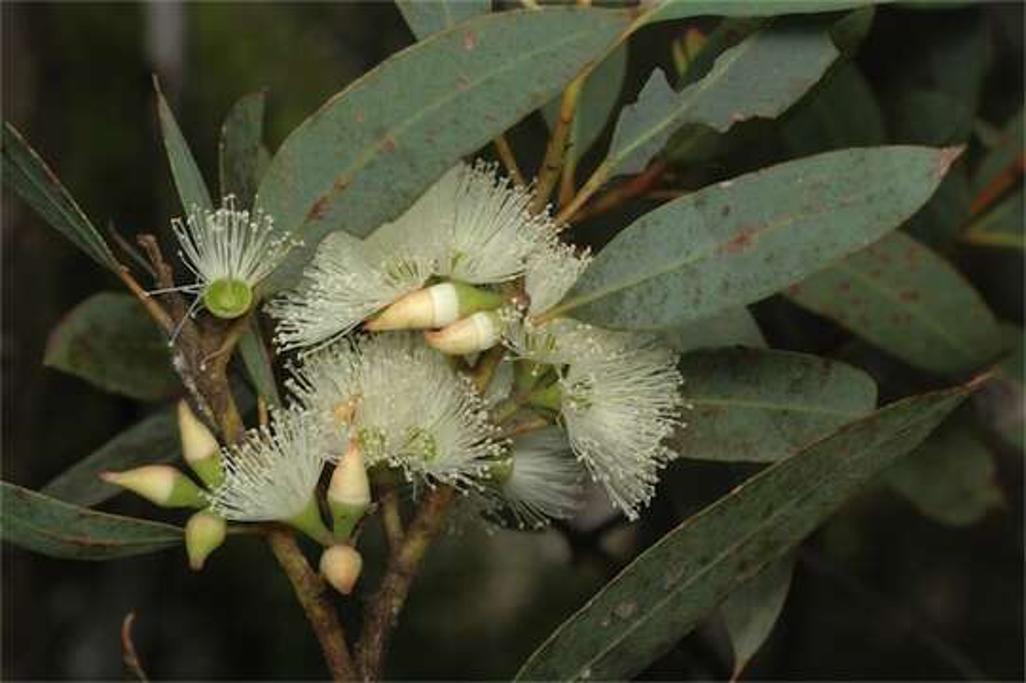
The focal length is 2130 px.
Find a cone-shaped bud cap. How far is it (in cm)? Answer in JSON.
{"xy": [435, 308], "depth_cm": 27.9}
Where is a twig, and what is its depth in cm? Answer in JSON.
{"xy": [558, 143], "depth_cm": 29.6}
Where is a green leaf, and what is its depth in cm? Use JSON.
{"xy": [753, 234], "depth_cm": 28.3}
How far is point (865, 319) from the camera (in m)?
0.35
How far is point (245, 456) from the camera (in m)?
0.28
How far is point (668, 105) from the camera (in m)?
0.31
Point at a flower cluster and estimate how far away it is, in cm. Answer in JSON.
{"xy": [429, 372], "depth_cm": 29.1}
